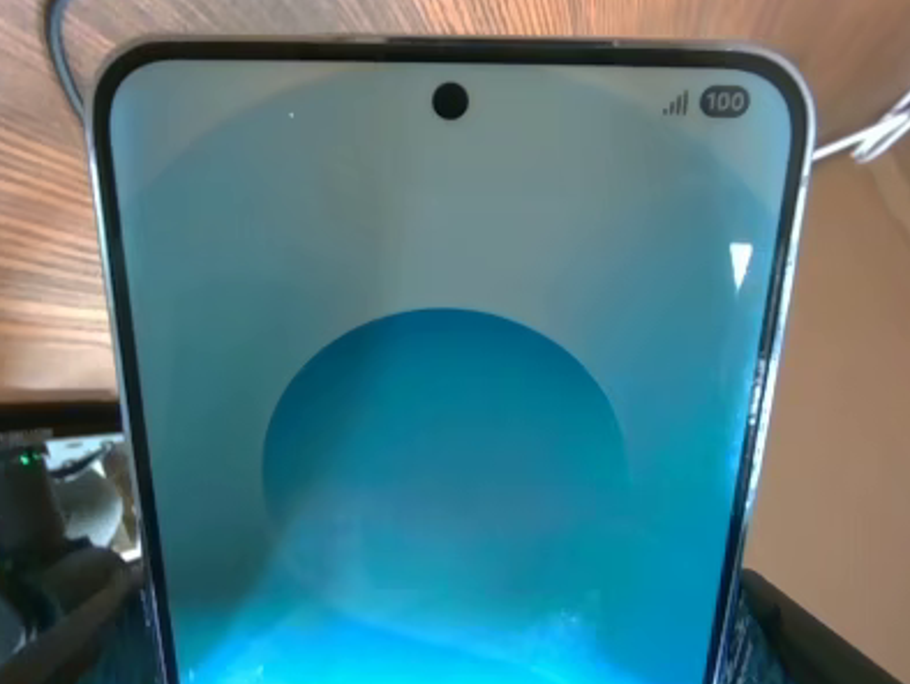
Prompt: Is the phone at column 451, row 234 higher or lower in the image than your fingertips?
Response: higher

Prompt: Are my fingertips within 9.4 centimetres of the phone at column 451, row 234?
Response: yep

